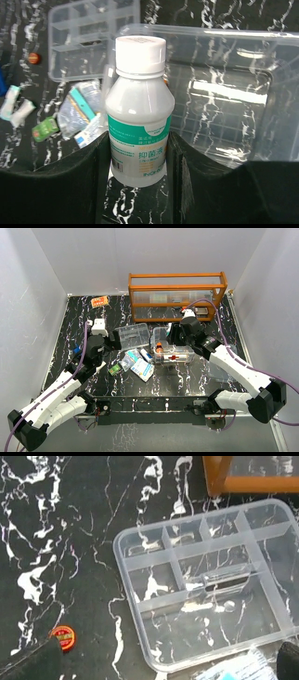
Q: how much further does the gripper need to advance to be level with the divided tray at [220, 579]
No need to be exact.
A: 0.19m
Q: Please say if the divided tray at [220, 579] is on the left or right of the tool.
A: Right
